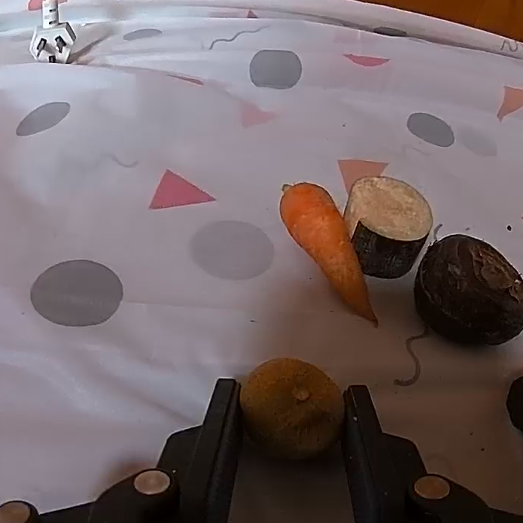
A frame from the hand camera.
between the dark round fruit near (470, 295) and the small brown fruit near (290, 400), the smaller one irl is the small brown fruit.
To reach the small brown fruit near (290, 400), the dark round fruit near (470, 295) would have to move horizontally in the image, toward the left.
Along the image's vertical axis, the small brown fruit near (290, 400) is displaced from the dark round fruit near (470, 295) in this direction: down.
